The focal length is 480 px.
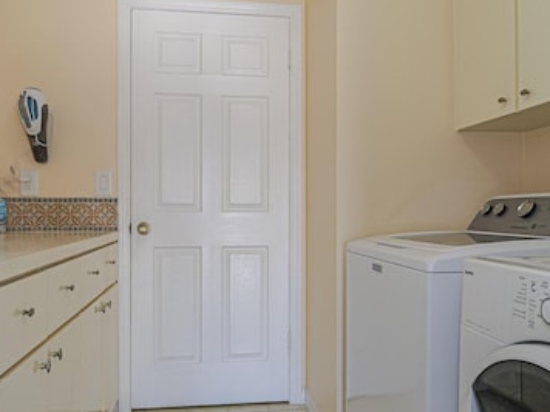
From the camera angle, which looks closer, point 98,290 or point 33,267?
point 33,267

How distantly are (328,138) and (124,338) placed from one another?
1396mm

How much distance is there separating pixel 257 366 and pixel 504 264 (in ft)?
5.70

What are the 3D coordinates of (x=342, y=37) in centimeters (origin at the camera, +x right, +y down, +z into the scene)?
(27, -68, 194)

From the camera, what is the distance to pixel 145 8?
2413 mm

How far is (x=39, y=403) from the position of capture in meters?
1.18

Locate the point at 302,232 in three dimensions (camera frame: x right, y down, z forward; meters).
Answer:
(0.14, 0.14, 2.49)

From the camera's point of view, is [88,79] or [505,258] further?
[88,79]

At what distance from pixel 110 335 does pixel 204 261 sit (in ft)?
1.87

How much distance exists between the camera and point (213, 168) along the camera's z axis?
246 centimetres

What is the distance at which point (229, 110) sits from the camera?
247 cm

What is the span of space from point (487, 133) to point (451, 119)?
167 millimetres

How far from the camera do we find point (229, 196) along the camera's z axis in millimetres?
2462

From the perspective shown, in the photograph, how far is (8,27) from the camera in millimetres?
2329

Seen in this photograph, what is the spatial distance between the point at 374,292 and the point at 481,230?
22.5 inches

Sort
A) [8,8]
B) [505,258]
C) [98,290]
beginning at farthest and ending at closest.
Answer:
1. [8,8]
2. [98,290]
3. [505,258]

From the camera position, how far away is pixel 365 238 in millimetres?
1888

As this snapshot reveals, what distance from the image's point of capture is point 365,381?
1.59m

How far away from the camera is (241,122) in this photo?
2.47 m

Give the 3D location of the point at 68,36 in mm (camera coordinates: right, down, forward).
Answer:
(-1011, -832, 2366)

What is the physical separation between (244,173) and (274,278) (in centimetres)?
57

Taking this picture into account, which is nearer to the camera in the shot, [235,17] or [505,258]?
[505,258]

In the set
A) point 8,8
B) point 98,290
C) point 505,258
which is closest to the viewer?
point 505,258
